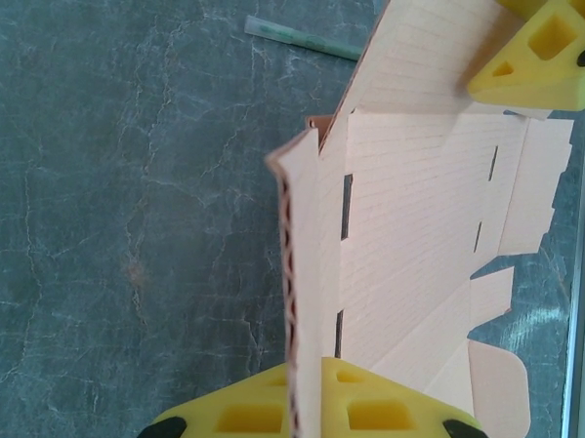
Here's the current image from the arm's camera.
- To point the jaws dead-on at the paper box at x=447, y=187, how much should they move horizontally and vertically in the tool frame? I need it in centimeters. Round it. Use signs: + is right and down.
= +6, -1
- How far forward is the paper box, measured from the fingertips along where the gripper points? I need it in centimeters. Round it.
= 10
